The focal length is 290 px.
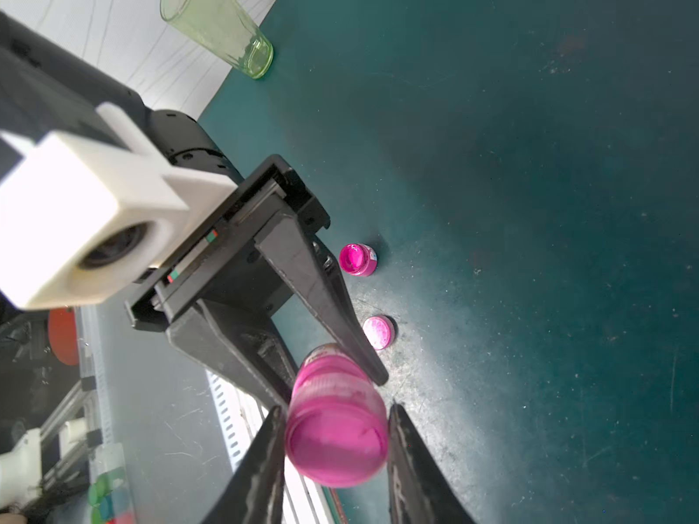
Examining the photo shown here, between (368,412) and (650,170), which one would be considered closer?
(368,412)

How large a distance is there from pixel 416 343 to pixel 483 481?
117mm

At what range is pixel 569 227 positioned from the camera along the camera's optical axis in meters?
0.256

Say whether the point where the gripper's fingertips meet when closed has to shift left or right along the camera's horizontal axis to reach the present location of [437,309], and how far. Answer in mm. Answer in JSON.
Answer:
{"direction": "right", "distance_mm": 91}

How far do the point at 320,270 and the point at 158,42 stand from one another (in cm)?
55.5

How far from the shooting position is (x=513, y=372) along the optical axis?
0.861ft

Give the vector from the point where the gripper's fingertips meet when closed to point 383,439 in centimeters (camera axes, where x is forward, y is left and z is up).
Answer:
(-0.9, -1.5, 0.1)

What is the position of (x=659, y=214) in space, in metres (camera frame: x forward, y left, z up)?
(0.231, -0.227, 0.033)

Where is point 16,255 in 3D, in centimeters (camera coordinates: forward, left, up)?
(5.3, 6.5, 0.1)

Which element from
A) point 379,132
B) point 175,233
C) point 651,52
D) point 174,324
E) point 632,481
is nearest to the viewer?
point 175,233

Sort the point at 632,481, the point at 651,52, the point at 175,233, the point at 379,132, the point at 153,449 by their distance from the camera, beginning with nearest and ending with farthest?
the point at 175,233, the point at 632,481, the point at 651,52, the point at 379,132, the point at 153,449

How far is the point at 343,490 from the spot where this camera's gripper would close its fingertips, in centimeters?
29.2

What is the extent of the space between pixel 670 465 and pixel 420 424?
0.547 feet

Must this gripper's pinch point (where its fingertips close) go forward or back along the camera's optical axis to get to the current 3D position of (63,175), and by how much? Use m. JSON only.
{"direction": "back", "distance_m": 0.045}

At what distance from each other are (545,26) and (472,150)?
118 mm

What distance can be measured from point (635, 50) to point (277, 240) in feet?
1.063

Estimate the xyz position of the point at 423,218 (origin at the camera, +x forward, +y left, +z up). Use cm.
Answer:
(31.4, -7.7, 4.3)

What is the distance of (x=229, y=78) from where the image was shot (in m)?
0.513

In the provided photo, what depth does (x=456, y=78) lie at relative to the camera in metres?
0.315

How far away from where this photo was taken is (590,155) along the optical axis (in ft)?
0.834

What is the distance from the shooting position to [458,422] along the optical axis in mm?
278

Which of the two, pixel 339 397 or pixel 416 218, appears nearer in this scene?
pixel 339 397

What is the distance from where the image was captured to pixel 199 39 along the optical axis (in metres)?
0.380

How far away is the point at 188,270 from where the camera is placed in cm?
12.4

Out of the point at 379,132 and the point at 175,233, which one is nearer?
the point at 175,233

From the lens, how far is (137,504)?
0.503 m

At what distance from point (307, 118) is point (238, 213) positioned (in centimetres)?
32.9
